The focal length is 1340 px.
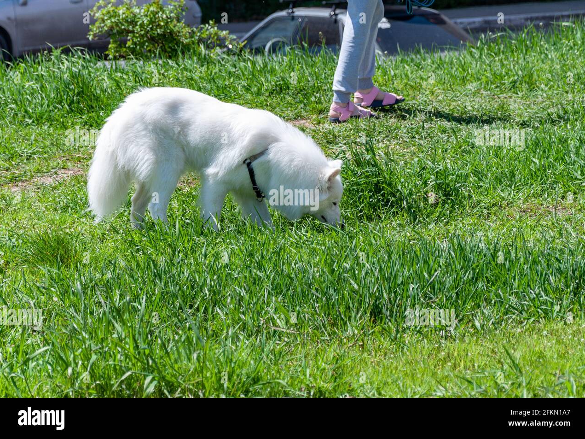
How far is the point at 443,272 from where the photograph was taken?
23.4 ft

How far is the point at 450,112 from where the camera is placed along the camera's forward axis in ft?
43.4

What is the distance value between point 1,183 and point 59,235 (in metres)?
3.17

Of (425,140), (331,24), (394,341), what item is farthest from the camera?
(331,24)

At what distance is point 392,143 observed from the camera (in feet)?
38.9

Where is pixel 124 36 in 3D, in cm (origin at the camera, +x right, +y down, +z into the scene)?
(-206, -224, 1642)

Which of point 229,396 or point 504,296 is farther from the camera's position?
point 504,296

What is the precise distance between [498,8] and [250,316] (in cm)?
3235

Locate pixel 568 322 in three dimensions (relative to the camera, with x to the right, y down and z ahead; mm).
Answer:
(1367, 510, 6635)

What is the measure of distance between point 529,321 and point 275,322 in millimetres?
1269

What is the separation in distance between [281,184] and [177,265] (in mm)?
1631

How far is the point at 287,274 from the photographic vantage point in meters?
7.12

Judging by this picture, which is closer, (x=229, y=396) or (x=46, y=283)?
(x=229, y=396)

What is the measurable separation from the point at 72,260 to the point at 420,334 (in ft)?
8.93

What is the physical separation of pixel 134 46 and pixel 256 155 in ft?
24.9

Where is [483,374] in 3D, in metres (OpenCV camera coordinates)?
(0.81, 0.65, 5.64)

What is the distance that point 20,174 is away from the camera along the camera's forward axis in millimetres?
11808

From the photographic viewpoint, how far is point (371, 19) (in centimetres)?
1230

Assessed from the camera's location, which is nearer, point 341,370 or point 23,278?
point 341,370

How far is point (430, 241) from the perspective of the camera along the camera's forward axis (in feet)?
26.4

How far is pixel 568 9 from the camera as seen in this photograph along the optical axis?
33585mm

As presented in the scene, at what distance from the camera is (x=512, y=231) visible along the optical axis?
351 inches
